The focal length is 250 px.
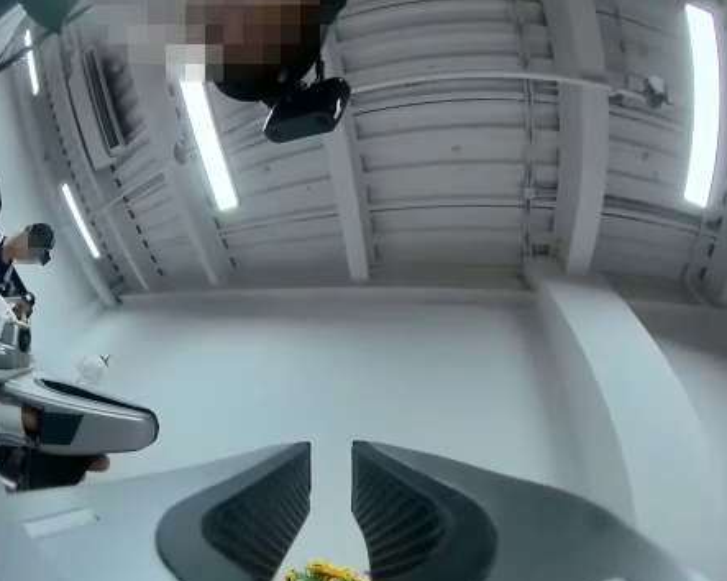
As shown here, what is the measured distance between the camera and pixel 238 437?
3.439 feet

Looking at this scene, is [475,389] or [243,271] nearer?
[475,389]

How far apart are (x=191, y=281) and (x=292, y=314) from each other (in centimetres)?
168.2

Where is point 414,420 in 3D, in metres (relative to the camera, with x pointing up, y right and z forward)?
(-0.599, 0.249, 1.054)

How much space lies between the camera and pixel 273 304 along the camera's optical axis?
2.088m

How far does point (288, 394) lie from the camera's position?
49.71 inches

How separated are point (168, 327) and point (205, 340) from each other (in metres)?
0.703

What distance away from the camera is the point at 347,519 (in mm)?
712

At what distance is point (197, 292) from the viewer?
7.614 ft

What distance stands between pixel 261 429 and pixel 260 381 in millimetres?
337

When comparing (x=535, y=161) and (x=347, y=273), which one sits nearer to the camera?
(x=535, y=161)

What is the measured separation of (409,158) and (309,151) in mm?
742

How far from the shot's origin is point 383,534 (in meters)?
0.070

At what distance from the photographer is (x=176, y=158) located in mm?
1696

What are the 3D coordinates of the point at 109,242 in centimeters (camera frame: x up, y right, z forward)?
(83.0, -353.8, 247.4)

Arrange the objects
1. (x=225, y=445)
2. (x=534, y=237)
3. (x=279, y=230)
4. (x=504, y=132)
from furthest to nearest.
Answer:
(x=279, y=230) → (x=534, y=237) → (x=504, y=132) → (x=225, y=445)

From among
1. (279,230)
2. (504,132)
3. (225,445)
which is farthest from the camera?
(279,230)

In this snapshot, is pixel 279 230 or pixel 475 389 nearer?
pixel 475 389

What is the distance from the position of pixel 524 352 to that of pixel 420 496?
1.556 m

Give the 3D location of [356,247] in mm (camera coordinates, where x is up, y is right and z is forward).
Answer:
(329, -47, 1873)

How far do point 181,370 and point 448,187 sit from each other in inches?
94.72

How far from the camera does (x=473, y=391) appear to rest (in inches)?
44.95

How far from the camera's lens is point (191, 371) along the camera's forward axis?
4.837 ft
